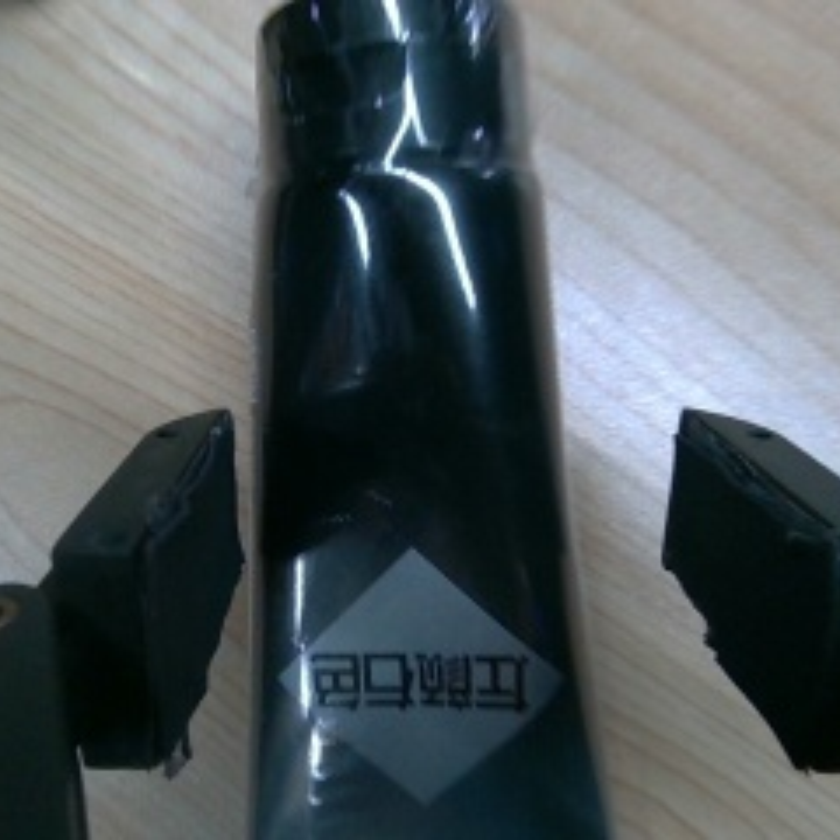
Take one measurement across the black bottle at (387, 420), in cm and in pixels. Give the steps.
Physical size ~ 3.4 cm
Opposite edges: (260, 420), (554, 420)
Apparent size = 554 - 260 = 294 px
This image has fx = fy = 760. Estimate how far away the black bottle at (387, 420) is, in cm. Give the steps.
Depth = focal length * physical size / apparent size = 760 * 3.4 / 294 = 8.8 cm
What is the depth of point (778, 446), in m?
0.09
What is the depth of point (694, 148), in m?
0.13
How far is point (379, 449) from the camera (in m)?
0.09
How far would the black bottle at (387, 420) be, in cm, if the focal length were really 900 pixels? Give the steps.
Depth = focal length * physical size / apparent size = 900 * 3.4 / 294 = 10.4 cm
